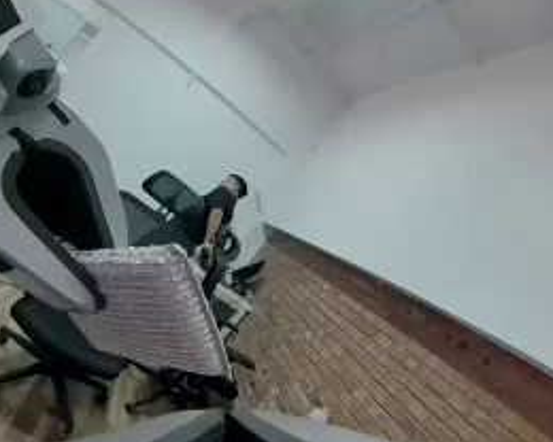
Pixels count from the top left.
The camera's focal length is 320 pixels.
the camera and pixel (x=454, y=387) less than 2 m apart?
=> Yes
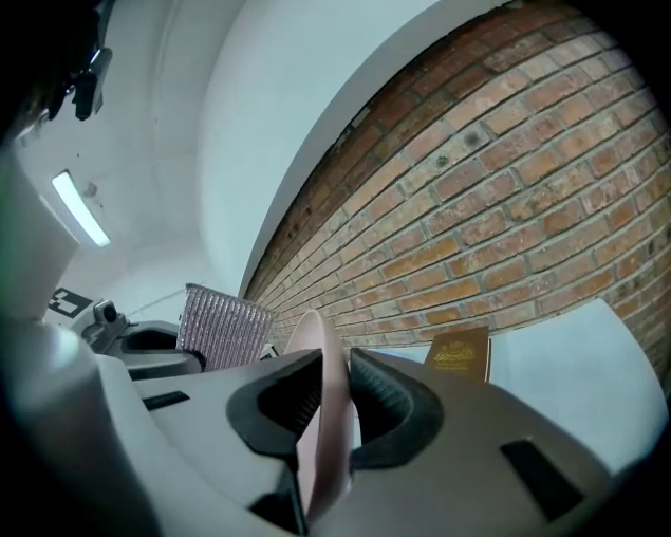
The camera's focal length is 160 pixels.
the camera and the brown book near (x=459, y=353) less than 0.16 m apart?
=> No
